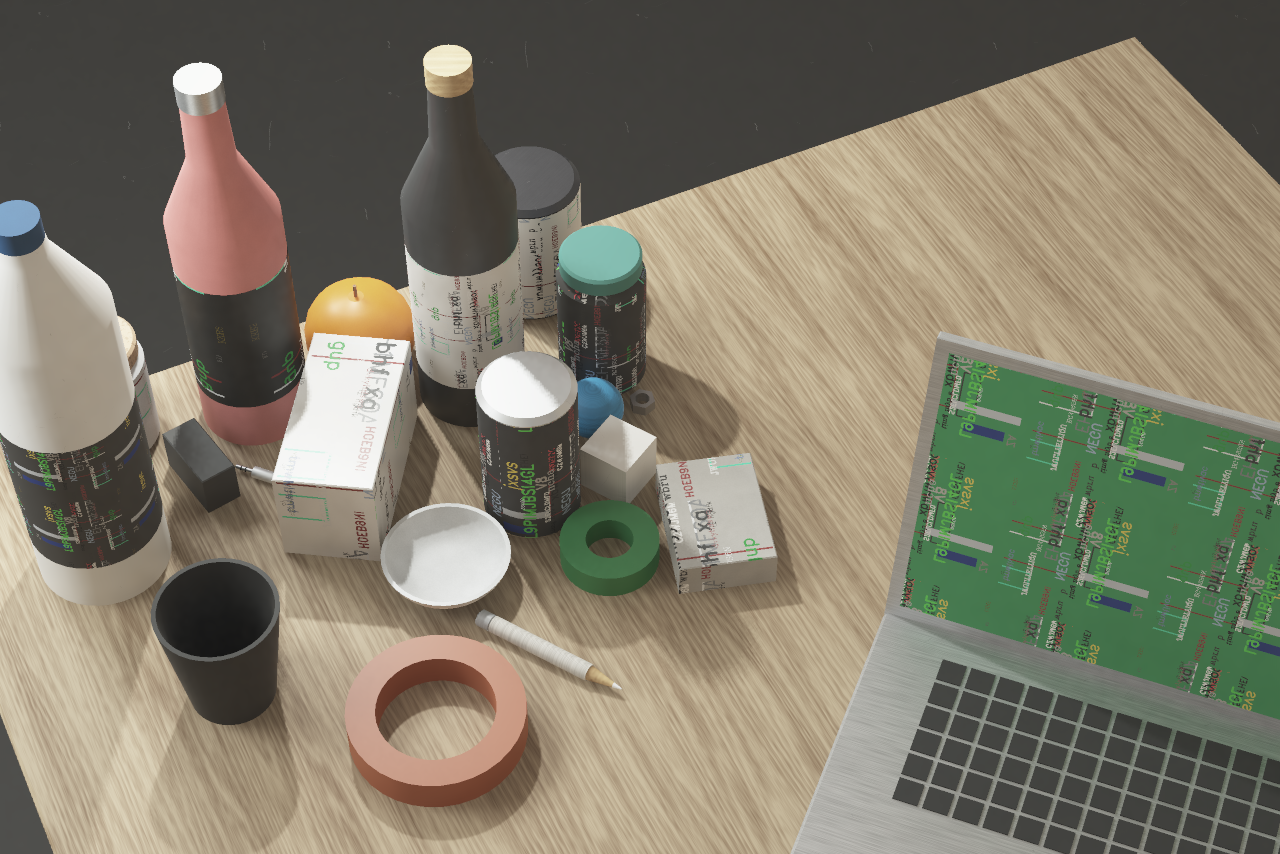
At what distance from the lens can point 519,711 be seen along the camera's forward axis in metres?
1.478

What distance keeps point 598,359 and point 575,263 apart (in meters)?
0.078

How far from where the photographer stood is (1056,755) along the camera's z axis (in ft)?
4.822

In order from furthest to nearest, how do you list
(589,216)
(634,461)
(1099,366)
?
(589,216), (1099,366), (634,461)

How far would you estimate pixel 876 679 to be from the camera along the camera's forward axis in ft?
4.949

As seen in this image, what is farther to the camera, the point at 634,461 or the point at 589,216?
the point at 589,216

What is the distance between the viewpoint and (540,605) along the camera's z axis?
5.124ft

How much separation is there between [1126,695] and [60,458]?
0.682 metres

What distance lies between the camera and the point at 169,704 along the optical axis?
151.0 cm

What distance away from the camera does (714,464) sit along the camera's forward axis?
160.6 centimetres

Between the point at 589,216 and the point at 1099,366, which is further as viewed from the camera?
the point at 589,216

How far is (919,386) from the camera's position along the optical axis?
169.0 centimetres

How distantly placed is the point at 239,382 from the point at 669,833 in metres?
0.431

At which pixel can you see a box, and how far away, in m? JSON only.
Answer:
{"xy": [346, 447], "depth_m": 1.551}

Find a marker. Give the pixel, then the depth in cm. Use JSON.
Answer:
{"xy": [542, 648], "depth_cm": 152.5}

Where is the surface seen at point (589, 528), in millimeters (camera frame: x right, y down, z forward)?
(-34, 68, 1580)

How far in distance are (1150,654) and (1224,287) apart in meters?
0.381

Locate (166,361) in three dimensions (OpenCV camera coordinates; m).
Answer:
(-0.548, -0.076, 2.744)

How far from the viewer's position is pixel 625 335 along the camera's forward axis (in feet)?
5.359
